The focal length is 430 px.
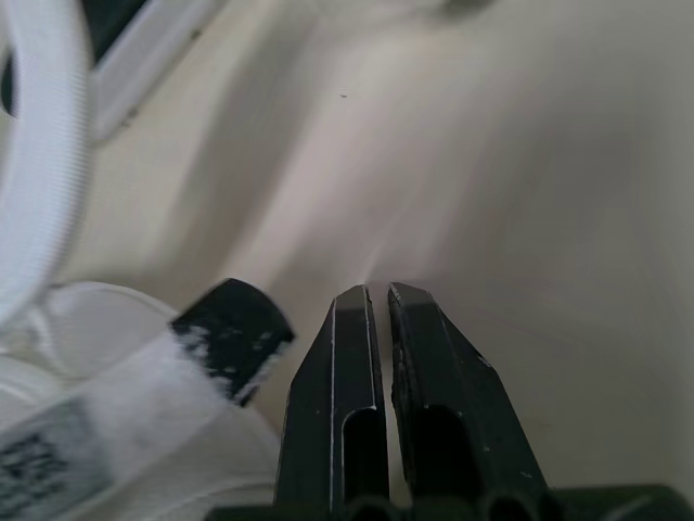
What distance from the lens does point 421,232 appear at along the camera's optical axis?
0.354 feet

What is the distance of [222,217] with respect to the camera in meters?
0.142

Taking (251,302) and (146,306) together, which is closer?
(251,302)

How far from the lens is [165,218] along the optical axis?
15.2 centimetres

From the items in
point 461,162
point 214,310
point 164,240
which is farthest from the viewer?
point 164,240

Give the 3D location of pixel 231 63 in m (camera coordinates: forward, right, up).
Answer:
(0.153, -0.043, 0.073)

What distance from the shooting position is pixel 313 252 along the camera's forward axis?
122 millimetres

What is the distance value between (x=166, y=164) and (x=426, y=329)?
0.415ft

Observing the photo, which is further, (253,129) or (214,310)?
(253,129)

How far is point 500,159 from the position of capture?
0.101m

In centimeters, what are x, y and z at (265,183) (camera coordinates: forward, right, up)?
(13.6, -2.7, 2.6)

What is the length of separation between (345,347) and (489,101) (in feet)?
0.240

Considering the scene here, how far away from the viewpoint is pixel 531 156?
9.8 cm

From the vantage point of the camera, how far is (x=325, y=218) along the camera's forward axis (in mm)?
122

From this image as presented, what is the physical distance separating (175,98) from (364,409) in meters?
0.151

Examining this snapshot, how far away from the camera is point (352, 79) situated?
0.127 meters

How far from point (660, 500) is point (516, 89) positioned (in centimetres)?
8.8

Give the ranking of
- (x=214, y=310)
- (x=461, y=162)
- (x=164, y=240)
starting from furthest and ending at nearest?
1. (x=164, y=240)
2. (x=461, y=162)
3. (x=214, y=310)

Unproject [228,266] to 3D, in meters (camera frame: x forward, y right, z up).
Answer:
(0.137, -0.039, -0.001)

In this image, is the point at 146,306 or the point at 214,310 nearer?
the point at 214,310

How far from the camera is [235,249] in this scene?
0.137m

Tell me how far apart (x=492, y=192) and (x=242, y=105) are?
0.095 meters

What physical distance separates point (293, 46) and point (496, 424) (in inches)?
5.19
